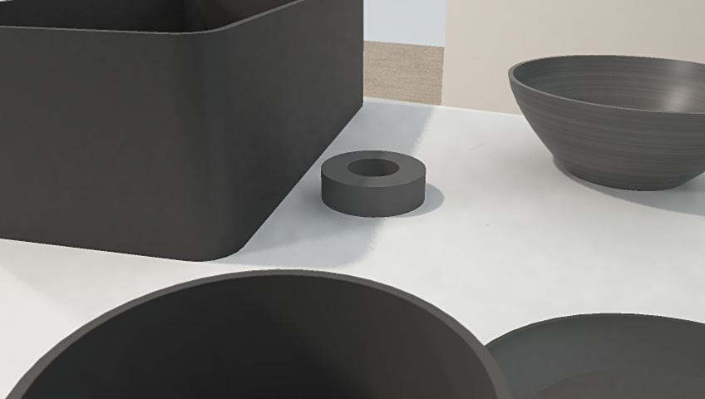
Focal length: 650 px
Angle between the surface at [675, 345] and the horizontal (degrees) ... 26
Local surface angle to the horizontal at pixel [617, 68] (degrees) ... 68
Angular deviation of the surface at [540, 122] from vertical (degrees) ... 33
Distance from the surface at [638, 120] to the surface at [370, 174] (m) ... 0.159
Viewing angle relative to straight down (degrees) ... 67
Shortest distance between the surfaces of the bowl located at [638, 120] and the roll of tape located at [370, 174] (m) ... 0.076
